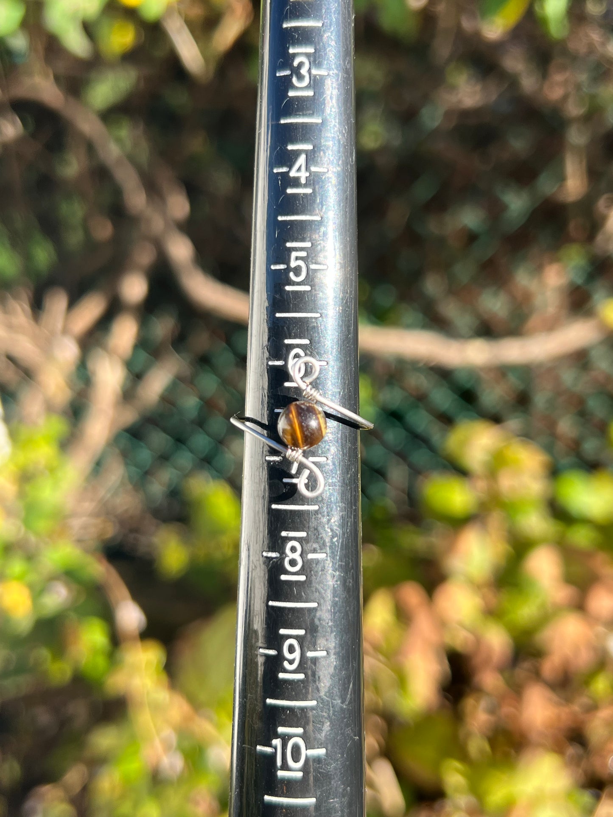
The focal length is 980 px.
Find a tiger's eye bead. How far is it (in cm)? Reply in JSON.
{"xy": [301, 425], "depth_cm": 14.3}
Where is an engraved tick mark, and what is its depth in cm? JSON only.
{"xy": [290, 801], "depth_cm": 14.7}
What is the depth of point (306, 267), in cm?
14.9
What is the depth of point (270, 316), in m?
0.151
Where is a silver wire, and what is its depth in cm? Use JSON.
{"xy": [289, 456], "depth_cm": 14.6}
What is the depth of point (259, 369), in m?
0.153
